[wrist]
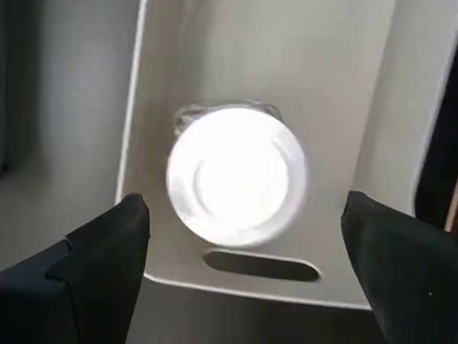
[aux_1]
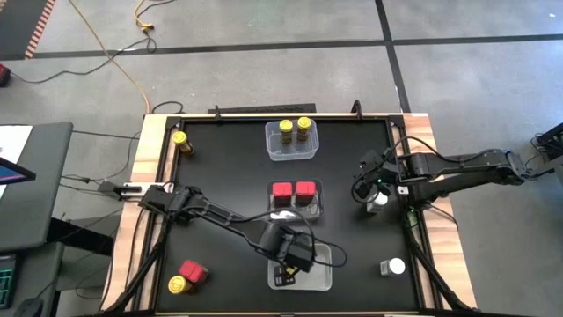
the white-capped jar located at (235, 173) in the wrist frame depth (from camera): 11 cm
